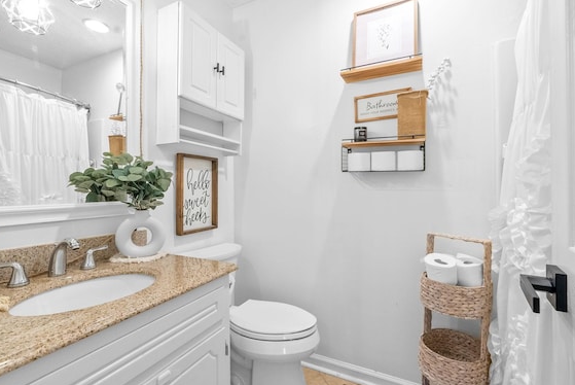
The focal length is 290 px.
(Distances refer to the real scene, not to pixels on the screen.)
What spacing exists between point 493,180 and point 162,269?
1584 millimetres

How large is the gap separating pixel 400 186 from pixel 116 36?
1656 mm

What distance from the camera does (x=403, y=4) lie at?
5.34 ft

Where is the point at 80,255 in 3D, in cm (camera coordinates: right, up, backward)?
(-88, -27, -122)

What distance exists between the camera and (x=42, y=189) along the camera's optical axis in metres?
1.11

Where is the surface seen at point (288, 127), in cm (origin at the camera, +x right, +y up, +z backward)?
(1, 44, -197)

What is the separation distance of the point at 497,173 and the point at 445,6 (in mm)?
921

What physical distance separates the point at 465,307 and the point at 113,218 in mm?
1631

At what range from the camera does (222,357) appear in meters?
1.14

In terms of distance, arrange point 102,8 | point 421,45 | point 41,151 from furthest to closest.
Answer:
point 421,45 > point 102,8 > point 41,151

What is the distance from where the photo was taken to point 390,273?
65.7 inches

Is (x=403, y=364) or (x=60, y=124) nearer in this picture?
(x=60, y=124)

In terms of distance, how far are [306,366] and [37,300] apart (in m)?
1.55

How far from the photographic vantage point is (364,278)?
174cm

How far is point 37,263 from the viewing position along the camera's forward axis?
1071 millimetres

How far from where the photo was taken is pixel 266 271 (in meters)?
2.05

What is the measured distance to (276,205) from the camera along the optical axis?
2012 millimetres

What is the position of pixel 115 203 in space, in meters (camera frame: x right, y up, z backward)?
(-0.81, -0.05, -1.36)

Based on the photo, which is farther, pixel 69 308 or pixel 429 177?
pixel 429 177

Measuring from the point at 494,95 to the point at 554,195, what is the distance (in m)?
1.00

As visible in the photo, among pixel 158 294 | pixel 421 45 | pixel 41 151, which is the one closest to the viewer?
pixel 158 294

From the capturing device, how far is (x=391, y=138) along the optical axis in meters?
1.65

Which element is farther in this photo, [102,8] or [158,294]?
[102,8]
